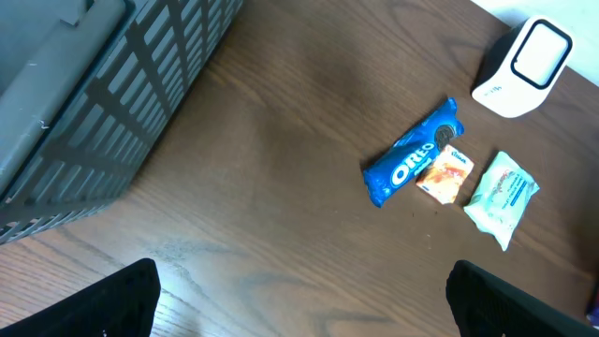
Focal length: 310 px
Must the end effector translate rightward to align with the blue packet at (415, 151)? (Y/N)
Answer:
Y
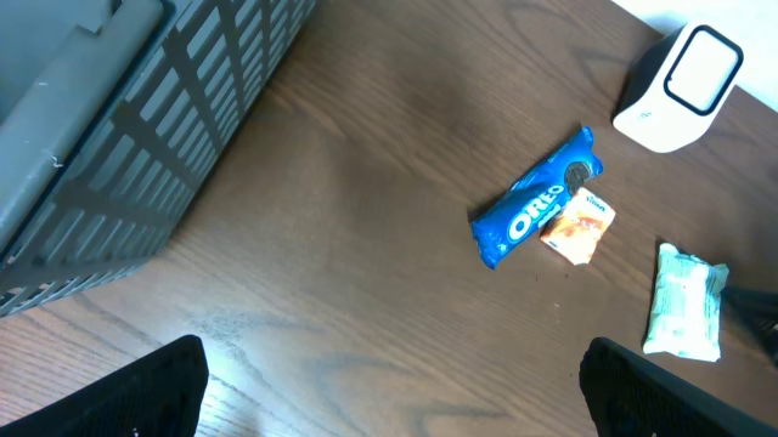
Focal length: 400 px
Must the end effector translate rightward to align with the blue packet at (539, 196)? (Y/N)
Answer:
Y
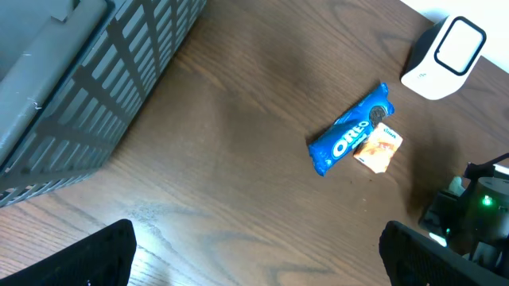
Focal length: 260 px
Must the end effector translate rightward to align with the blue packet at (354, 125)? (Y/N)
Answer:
Y
